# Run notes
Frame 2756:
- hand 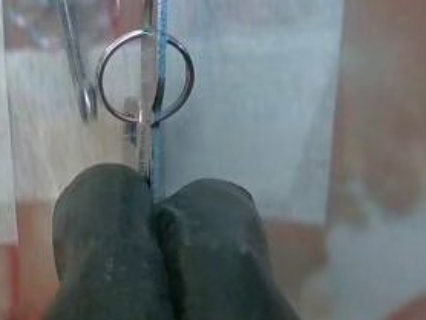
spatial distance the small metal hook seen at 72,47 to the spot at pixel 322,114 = 0.05m
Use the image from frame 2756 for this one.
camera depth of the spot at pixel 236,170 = 0.13m
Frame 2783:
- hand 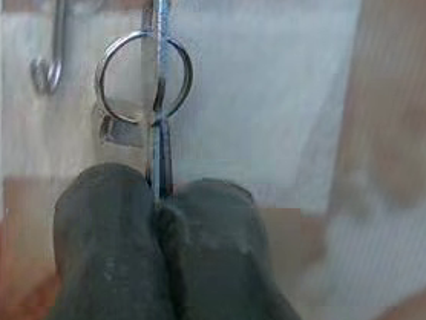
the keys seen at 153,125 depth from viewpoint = 0.12m
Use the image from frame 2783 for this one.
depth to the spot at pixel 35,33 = 0.12m
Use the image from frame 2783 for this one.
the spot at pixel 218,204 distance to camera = 0.10m
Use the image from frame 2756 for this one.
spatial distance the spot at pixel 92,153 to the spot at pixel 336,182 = 0.05m
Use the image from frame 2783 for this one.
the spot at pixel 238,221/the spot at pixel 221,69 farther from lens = the spot at pixel 221,69
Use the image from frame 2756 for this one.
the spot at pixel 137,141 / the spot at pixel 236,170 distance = 0.02m
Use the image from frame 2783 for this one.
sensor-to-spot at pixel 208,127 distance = 0.12m
